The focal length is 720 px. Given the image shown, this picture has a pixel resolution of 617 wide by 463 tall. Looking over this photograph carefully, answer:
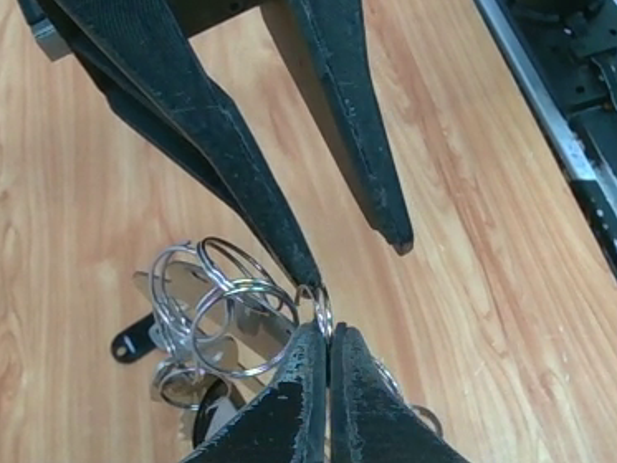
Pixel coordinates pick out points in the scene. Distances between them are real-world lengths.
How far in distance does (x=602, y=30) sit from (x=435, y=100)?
122 mm

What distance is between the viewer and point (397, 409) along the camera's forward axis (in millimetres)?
99

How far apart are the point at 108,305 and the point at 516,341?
249 mm

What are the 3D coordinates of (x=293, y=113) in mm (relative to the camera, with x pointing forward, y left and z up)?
(512, 10, 83)

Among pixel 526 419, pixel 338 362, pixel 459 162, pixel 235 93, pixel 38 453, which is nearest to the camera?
pixel 338 362

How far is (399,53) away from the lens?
1.717ft

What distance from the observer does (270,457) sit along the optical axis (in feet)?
0.27

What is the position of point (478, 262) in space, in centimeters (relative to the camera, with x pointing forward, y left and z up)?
(41.8, -10.0, -1.8)

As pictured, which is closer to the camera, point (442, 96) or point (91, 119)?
point (442, 96)

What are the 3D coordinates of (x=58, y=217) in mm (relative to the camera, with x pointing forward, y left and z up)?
(502, 172, 9)

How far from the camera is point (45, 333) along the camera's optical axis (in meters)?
0.45

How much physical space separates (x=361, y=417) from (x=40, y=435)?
0.37m

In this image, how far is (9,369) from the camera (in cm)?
44.2

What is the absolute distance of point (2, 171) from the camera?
538 mm

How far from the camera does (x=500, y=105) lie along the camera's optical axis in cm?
47.9

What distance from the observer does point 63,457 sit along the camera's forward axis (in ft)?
1.32

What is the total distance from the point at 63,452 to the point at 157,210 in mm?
166

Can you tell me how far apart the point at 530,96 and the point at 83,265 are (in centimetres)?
32.0

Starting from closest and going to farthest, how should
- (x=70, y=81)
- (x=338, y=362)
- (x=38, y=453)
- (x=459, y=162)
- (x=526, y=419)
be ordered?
(x=338, y=362), (x=526, y=419), (x=38, y=453), (x=459, y=162), (x=70, y=81)

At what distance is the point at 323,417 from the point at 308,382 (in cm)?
1.1

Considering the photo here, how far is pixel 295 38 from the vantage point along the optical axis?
0.15m

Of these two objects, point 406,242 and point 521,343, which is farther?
point 521,343

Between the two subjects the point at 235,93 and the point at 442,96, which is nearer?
the point at 442,96
